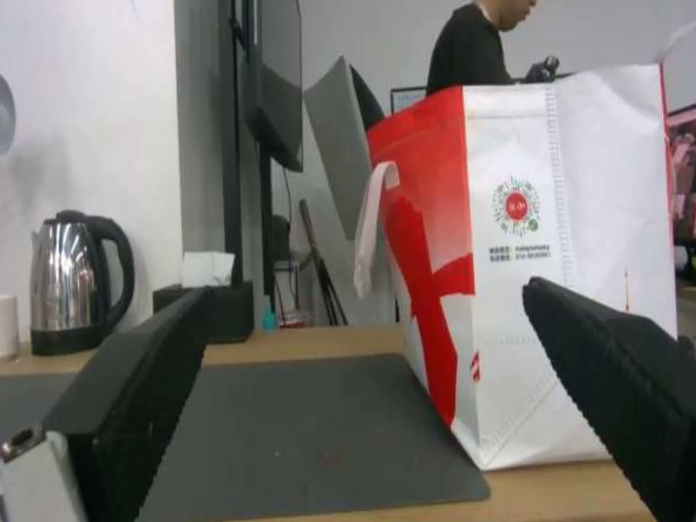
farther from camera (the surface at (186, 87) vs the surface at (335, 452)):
the surface at (186, 87)
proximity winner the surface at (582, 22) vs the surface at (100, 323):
the surface at (100, 323)
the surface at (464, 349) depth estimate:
36.3 centimetres
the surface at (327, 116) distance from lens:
181.1 centimetres
